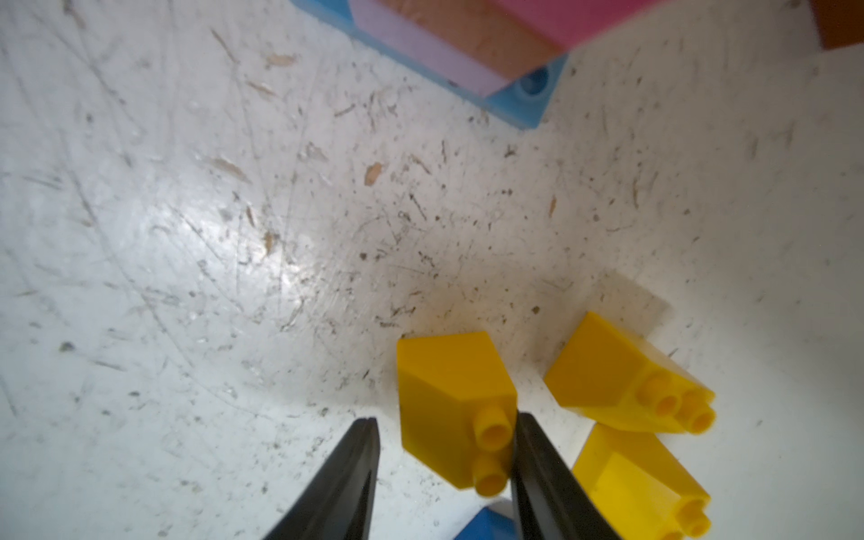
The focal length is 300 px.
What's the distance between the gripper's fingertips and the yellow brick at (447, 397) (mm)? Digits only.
27
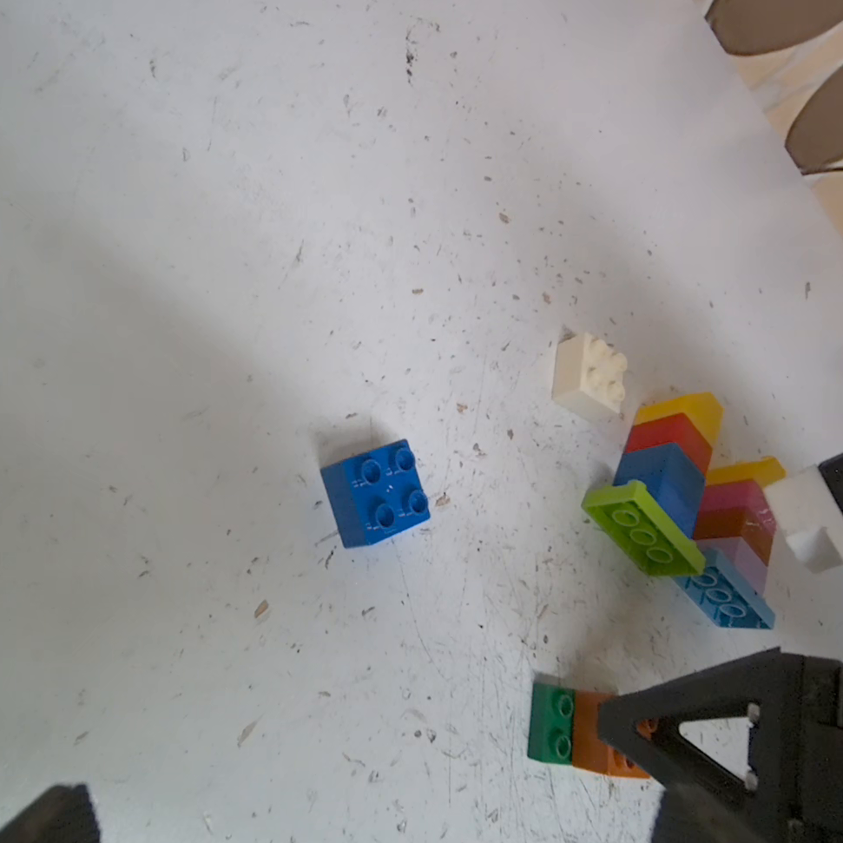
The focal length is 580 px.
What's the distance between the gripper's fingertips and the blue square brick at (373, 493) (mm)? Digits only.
131
